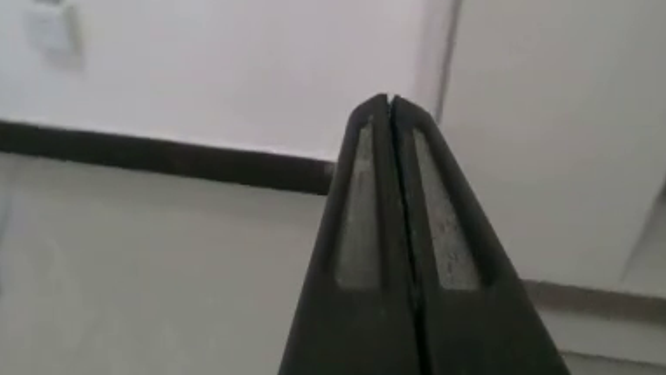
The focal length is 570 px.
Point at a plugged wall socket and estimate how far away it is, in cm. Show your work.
Location: (49, 18)
Edges: (28, 30), (77, 30)
Size in pixels = 77 - 28 = 49 px
Real size ~ 7.6 cm
Distance from the camera = focal length * real size / size in pixels = 570 * 7.6 / 49 = 88.4 cm
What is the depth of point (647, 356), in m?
0.786
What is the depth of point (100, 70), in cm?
94.9
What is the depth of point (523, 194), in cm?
64.3
